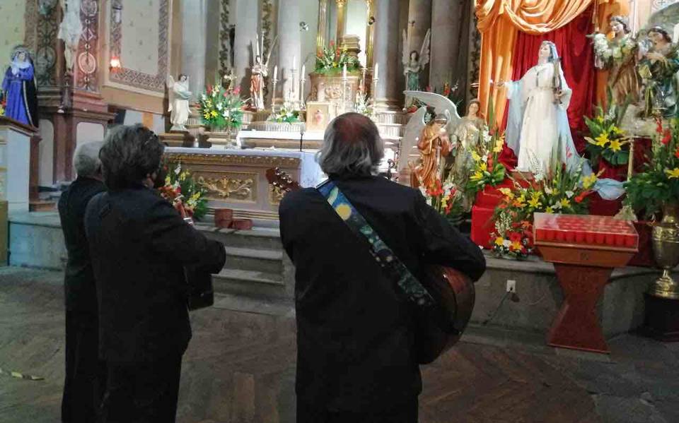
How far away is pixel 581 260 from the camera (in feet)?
13.7

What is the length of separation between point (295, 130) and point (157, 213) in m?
9.44

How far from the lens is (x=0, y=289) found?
5.79 metres

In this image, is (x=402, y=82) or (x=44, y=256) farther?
(x=402, y=82)

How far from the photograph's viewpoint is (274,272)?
19.4 feet

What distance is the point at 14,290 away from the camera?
5781 millimetres

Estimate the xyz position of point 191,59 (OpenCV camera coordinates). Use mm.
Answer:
(-3342, -3430, 12508)

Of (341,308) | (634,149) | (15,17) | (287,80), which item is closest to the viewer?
(341,308)

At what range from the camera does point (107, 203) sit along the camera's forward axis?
6.54 feet

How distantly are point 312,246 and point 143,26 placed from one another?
11.4 metres

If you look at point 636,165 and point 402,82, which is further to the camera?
point 402,82

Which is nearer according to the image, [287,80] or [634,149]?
[634,149]

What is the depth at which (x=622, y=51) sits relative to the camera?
6.07 meters

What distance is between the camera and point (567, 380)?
3.72 m

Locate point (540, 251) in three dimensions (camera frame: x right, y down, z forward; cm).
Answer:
(157, 31, 434)

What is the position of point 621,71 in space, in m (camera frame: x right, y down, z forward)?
(3.18, -1.58, 6.26)

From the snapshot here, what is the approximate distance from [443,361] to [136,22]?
10186mm

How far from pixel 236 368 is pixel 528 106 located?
181 inches

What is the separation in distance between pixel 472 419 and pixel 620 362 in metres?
1.71

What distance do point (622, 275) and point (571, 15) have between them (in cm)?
348

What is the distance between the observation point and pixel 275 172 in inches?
92.9

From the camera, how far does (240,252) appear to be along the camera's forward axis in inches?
240

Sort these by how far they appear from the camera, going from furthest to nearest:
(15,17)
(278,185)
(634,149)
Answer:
1. (15,17)
2. (634,149)
3. (278,185)
